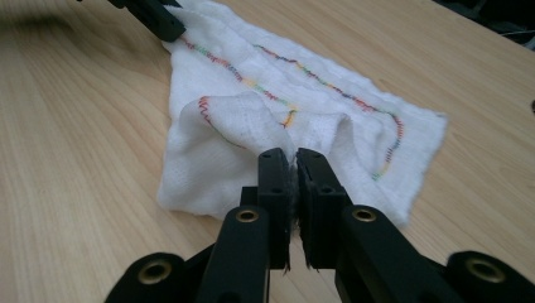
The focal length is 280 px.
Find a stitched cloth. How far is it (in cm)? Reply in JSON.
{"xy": [341, 121], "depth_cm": 14.9}
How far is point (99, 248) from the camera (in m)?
0.149
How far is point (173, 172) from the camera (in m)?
0.135
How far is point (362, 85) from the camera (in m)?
0.239
